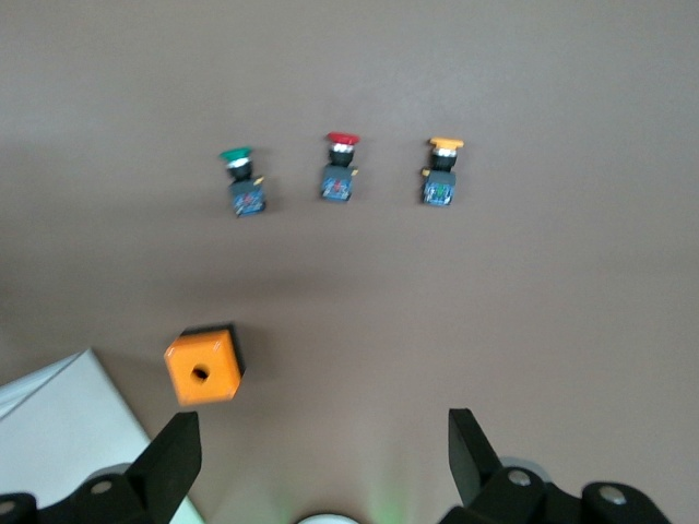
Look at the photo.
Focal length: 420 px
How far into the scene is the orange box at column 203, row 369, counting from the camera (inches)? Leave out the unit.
21.6
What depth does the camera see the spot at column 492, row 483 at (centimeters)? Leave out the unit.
10.4
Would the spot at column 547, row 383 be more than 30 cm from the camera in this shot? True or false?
true
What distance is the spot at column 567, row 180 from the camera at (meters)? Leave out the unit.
0.532
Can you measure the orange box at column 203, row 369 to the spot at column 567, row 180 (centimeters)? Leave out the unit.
52.6
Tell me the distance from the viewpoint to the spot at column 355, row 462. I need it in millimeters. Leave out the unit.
655
